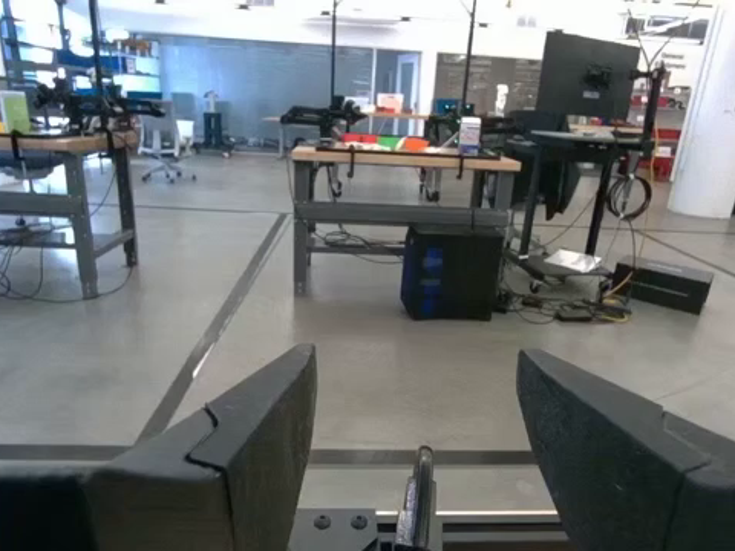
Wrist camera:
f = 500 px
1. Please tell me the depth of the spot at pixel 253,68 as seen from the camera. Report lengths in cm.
Maybe 519.3 centimeters.
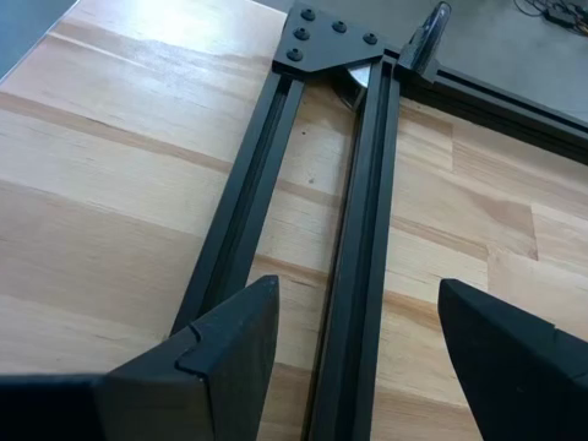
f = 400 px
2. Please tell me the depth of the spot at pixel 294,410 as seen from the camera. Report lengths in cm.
Maybe 14.1 centimeters.
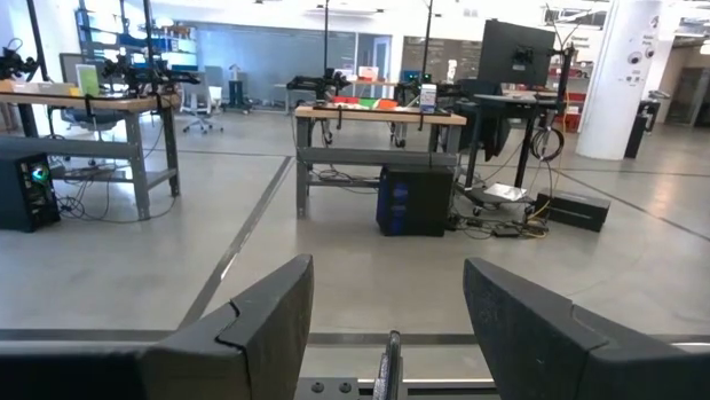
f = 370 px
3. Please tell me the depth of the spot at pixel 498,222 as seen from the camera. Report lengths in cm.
Maybe 294.9 centimeters.
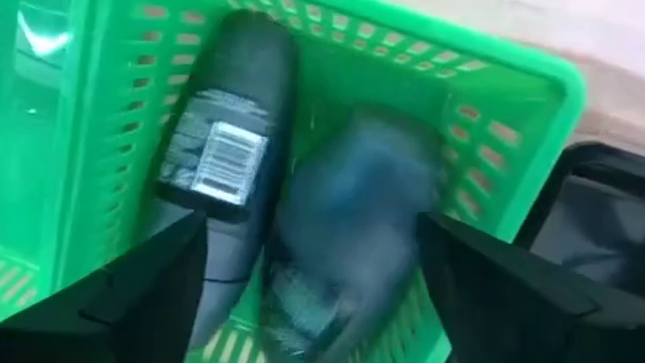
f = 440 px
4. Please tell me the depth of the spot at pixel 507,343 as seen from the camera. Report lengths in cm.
Maybe 7.8 centimeters.
